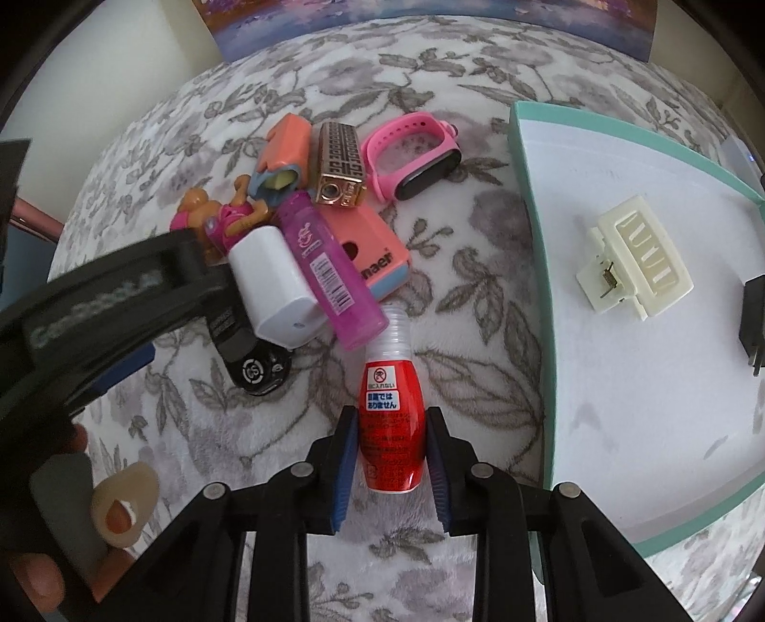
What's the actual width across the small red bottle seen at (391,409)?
About 1.0 inches.
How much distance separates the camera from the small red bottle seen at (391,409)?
About 4.2 inches.
